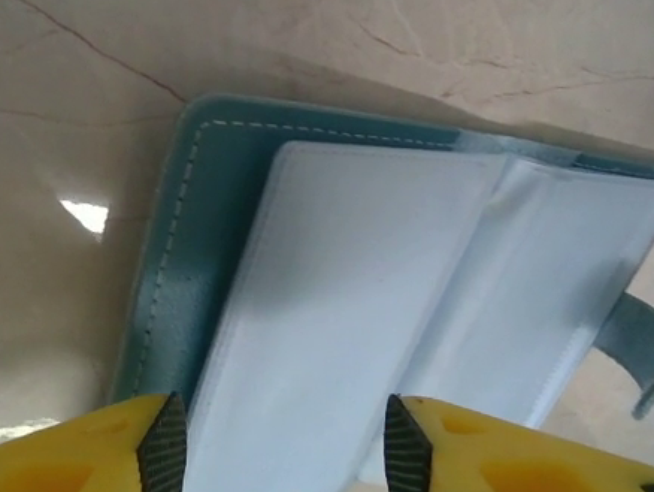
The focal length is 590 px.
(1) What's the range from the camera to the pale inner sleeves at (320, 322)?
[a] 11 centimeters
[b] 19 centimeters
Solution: a
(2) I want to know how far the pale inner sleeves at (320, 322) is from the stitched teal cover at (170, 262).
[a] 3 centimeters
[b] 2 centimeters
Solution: a
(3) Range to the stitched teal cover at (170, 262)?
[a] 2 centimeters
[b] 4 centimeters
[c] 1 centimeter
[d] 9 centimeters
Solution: d
